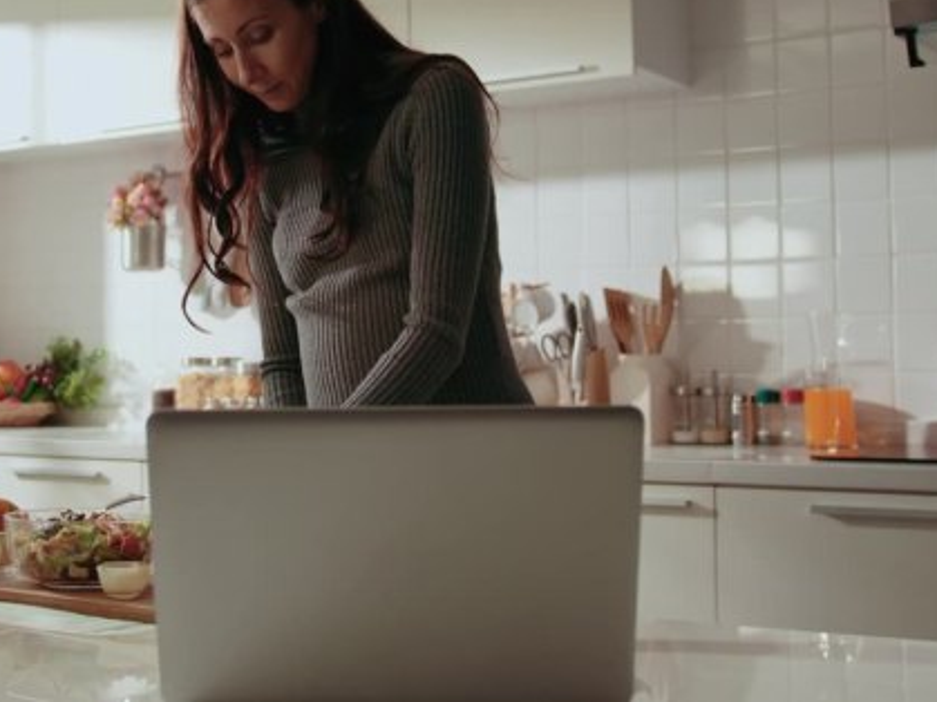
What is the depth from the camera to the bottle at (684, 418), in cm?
328.6
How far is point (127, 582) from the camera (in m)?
1.474
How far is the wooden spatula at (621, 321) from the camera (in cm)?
334.2
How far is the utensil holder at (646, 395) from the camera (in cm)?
323.6
